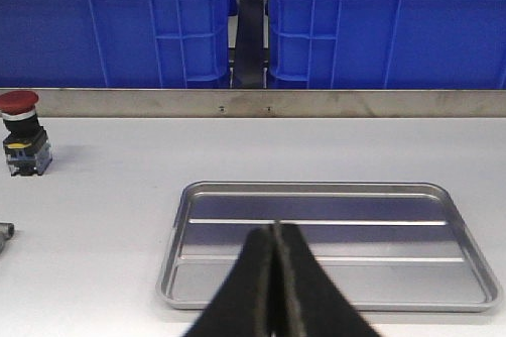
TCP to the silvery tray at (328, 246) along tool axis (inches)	9
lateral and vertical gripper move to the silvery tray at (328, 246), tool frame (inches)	right: 2; down: 6
